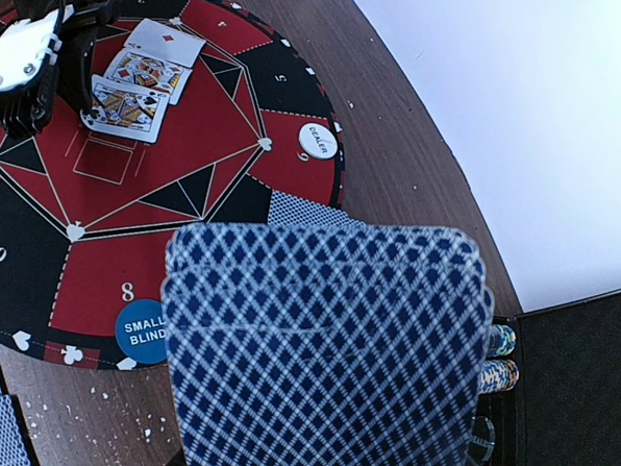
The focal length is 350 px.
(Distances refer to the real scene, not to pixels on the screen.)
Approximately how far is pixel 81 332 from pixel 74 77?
0.19 m

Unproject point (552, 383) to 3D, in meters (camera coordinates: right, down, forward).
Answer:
(0.295, 0.183, 0.334)

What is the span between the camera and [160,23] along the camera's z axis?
34.9 cm

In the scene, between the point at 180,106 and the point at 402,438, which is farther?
the point at 180,106

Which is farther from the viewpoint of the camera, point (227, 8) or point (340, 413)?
point (227, 8)

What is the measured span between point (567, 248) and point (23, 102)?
60.3 centimetres

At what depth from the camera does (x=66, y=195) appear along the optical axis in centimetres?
23.9

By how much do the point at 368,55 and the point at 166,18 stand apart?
325 mm

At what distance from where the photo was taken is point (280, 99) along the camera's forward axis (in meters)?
0.39

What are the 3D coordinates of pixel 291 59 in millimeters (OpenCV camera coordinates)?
(-26, -228, 428)

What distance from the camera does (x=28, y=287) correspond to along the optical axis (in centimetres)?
20.1

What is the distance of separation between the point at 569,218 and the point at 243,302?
516mm

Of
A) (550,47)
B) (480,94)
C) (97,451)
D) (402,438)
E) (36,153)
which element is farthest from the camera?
(480,94)

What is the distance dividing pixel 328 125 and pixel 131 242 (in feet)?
0.86

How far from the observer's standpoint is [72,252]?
0.23m

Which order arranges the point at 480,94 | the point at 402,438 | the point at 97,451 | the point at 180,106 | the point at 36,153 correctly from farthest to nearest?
the point at 480,94
the point at 180,106
the point at 36,153
the point at 97,451
the point at 402,438

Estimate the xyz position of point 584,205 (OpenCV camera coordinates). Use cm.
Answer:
(37.8, -3.8, 38.8)

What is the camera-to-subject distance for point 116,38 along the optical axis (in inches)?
12.29

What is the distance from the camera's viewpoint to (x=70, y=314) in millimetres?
211

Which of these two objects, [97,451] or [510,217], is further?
[510,217]

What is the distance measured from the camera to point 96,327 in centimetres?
21.8

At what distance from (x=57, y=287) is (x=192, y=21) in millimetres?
347

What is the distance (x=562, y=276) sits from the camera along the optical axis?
1.402 feet
